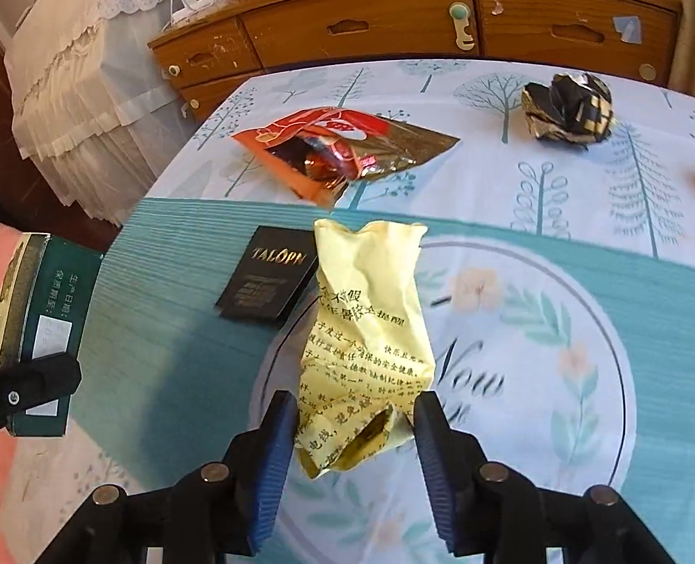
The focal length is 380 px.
the spot at (513, 211) observed depth (m):
0.219
distance between the black card located at (272, 278) and the spot at (57, 240) (m):
0.137
crumpled yellow printed wrapper position in the image:
(367, 330)
the wooden dresser located at (427, 18) depth estimate (m):
0.514
